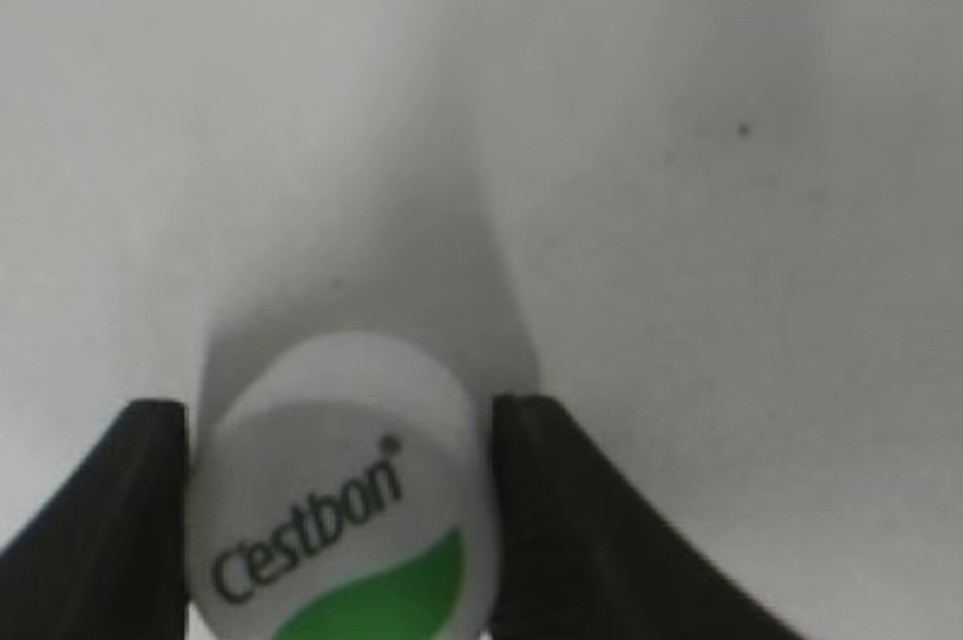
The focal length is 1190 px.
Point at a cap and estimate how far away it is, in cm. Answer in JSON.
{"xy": [340, 515], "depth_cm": 10.8}
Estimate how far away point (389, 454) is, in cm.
10.6
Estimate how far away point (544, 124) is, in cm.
10.9
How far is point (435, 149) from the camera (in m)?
0.11
